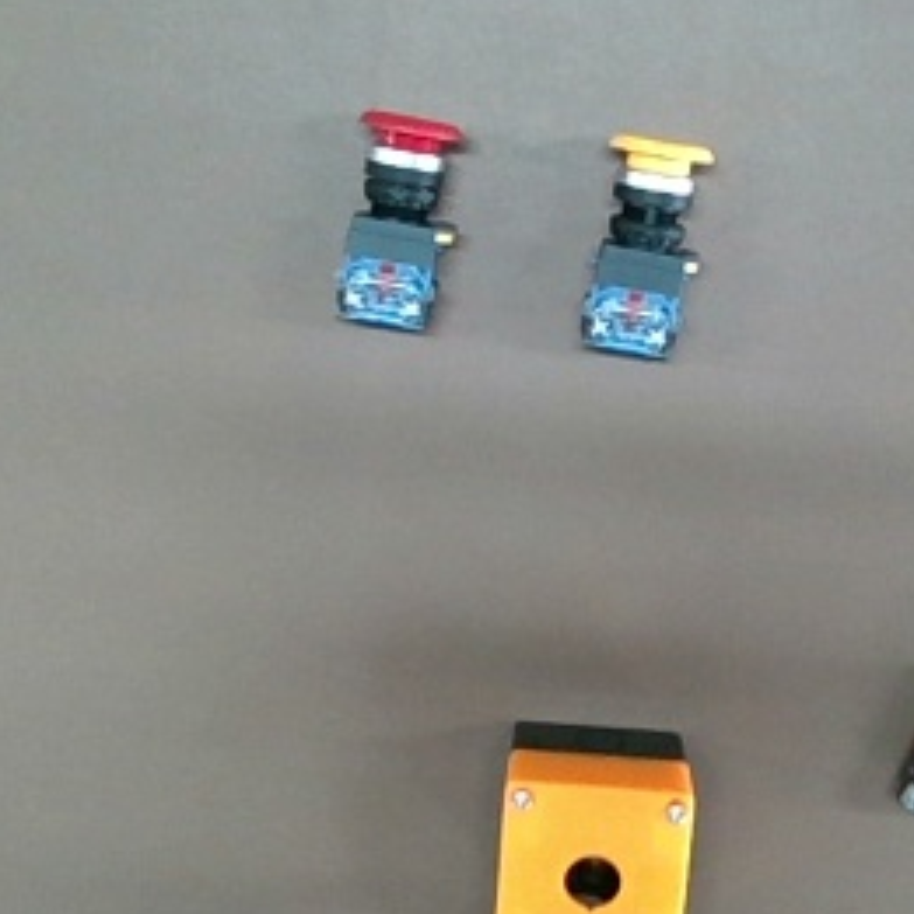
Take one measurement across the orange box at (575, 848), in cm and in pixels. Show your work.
Actual size ≈ 7.1 cm
Edge pixels: (503, 843), (688, 858)
Size in the image = √((688 - 503)² + (858 - 843)²) = 186 px
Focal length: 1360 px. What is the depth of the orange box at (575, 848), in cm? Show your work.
Depth = focal length × actual size / size in the image = 1360 × 7.1 / 186 = 51.9 cm
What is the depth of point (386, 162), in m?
0.495
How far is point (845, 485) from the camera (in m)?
0.546
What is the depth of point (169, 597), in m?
0.562
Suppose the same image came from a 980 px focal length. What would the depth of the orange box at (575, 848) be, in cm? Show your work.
Depth = focal length × actual size / size in the image = 980 × 7.1 / 186 = 37.4 cm
